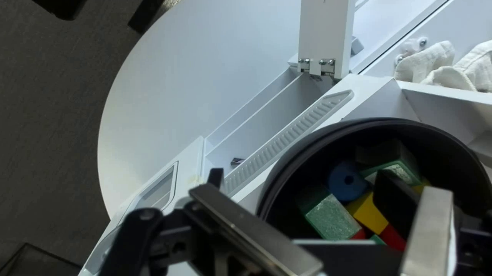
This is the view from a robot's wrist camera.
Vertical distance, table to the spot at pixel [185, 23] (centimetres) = 0.0
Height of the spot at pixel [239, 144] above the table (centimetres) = 18.1
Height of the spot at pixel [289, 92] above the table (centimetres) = 18.1
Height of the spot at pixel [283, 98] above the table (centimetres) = 18.0
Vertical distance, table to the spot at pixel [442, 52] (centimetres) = 37.8
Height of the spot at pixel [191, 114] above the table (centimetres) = 0.0
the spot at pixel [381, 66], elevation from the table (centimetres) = 35.9
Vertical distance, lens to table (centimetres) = 67.8
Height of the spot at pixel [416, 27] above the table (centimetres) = 35.4
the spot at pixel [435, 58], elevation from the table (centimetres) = 38.2
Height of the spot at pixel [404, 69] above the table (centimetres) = 37.1
